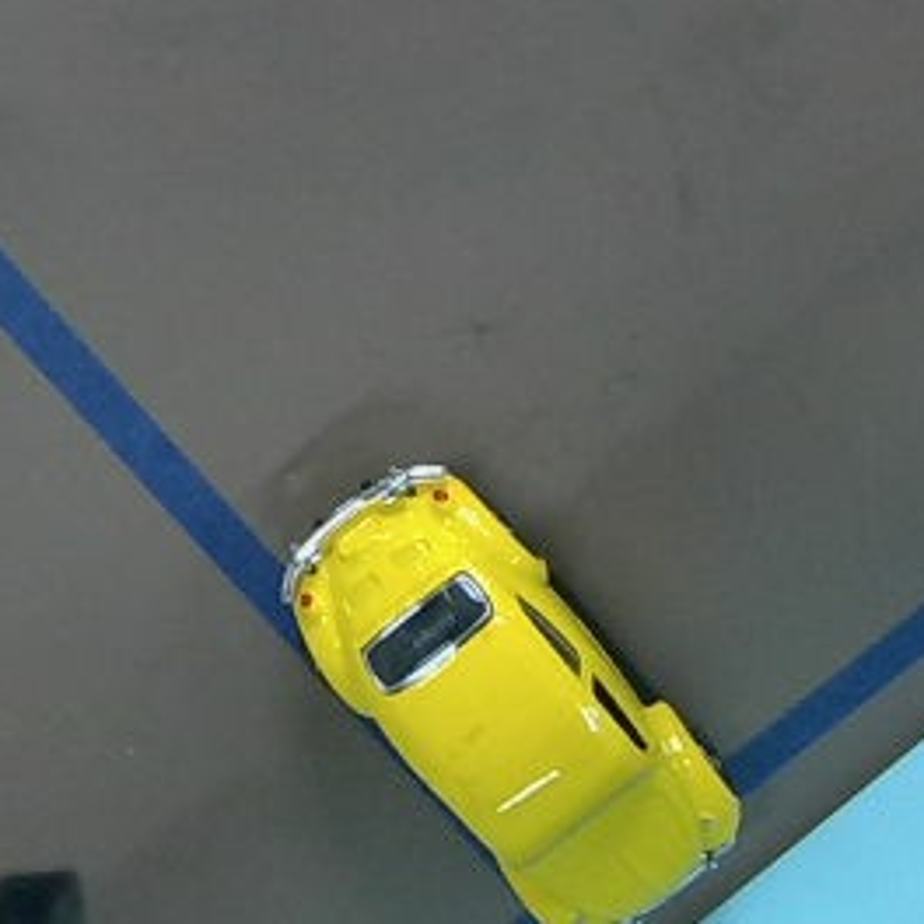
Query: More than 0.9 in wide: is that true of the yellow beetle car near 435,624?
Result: Yes
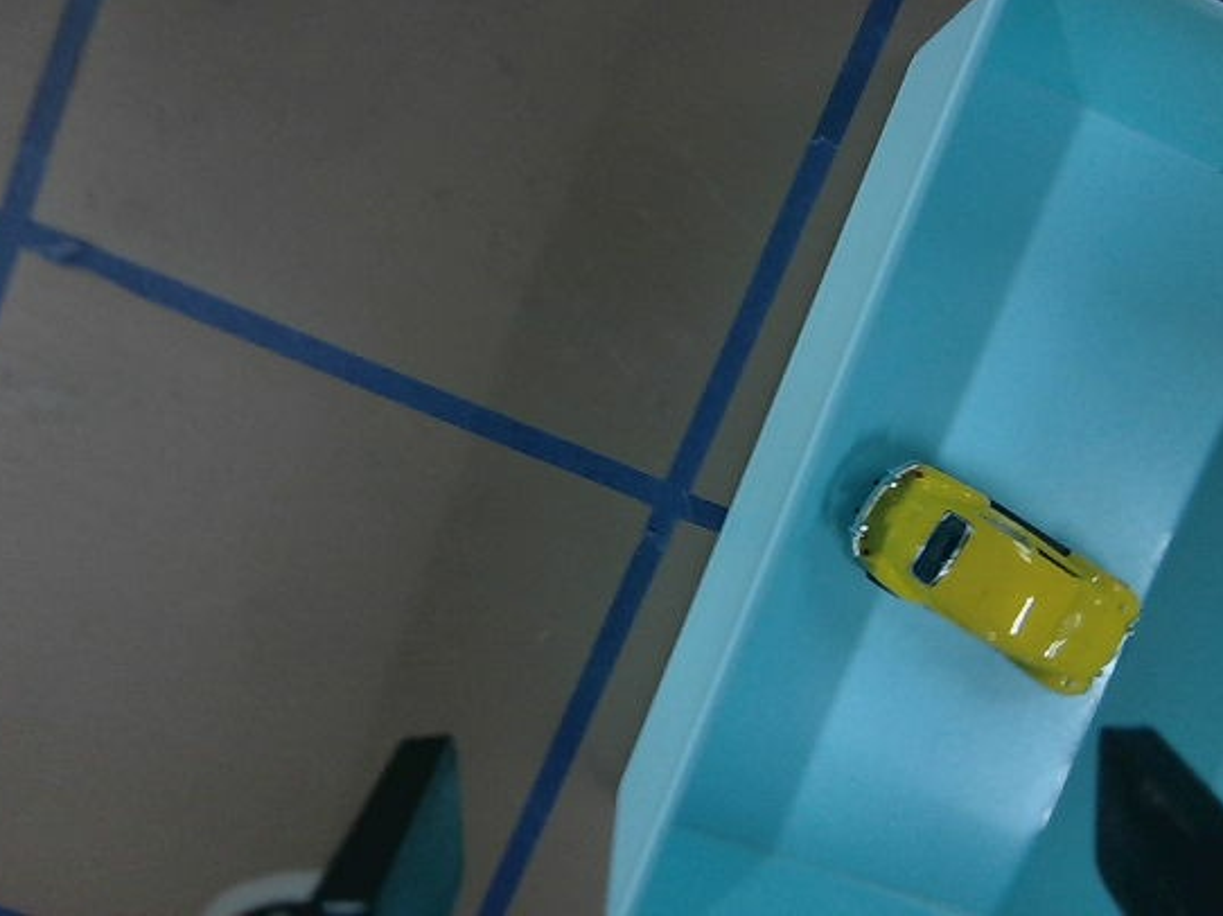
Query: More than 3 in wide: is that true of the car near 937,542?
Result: No
